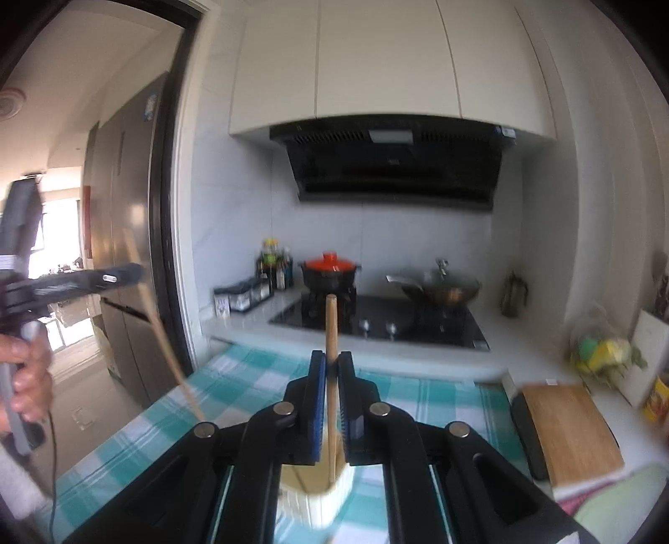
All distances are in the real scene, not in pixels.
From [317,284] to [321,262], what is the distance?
0.085 metres

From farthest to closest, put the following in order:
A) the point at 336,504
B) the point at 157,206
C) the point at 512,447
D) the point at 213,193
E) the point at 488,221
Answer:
1. the point at 488,221
2. the point at 213,193
3. the point at 157,206
4. the point at 512,447
5. the point at 336,504

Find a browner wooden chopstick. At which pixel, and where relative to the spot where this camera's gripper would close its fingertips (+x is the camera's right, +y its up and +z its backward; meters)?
(330,327), offset (-0.001, 0.016, -0.008)

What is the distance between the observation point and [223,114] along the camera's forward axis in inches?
31.72

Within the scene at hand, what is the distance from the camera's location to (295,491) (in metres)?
0.244

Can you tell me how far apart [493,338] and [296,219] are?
1064 millimetres

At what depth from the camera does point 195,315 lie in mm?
853

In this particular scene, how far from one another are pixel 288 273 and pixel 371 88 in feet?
3.089

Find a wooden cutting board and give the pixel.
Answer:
[568,427]

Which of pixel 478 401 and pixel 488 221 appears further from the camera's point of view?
pixel 488 221

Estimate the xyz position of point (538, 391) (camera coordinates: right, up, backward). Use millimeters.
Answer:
(505, -247, -432)

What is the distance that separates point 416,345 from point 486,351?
0.233 m

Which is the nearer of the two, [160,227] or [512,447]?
[512,447]

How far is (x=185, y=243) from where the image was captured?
0.772 metres

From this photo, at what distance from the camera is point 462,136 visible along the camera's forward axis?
0.677 metres

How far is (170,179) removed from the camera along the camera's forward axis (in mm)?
682

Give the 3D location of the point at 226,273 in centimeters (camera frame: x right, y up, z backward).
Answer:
(-43.3, 6.6, -102.0)

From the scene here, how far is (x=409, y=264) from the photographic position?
46.41 inches

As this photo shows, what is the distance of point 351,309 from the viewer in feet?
3.399
